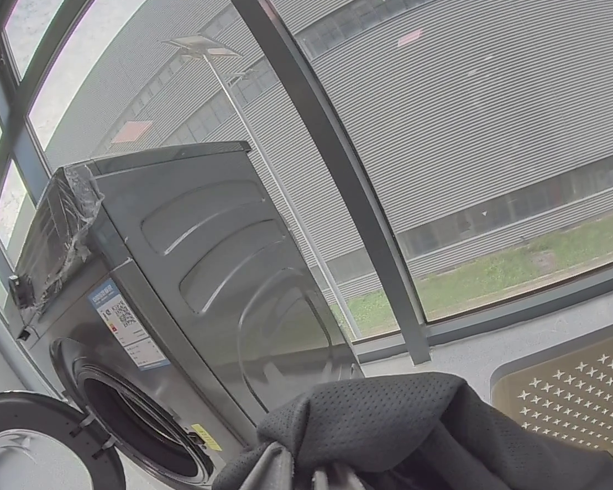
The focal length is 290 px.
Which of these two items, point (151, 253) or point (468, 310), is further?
point (468, 310)

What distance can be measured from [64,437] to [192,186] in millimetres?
642

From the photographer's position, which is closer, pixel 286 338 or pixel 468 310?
pixel 286 338

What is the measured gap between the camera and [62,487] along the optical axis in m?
0.35

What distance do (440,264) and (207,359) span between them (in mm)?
889

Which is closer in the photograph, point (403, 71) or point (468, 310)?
point (403, 71)

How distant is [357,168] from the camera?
2.799ft

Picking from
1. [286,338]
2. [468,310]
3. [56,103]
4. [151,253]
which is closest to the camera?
[151,253]

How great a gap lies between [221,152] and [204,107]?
0.62 m

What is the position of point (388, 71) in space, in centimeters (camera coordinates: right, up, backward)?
(25.1, 53.8, -81.4)

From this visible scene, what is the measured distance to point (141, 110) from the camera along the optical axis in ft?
3.47

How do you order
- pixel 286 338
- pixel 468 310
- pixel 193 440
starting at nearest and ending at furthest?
pixel 193 440
pixel 286 338
pixel 468 310

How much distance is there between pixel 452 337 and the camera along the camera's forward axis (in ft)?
3.04

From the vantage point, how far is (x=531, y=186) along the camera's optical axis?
2.594 feet

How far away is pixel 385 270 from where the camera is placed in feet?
2.79

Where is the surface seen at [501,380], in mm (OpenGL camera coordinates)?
(288, -188, -341)

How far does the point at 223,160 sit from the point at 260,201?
107mm

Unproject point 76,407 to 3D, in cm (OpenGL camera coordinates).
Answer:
(-56.2, -37.4, -49.5)

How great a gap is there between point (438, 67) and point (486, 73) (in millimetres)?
147

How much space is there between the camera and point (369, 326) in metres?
1.10

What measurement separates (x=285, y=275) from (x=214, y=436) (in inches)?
11.92

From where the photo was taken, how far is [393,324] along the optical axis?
106.7cm

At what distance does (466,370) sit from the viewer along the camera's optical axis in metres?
0.78
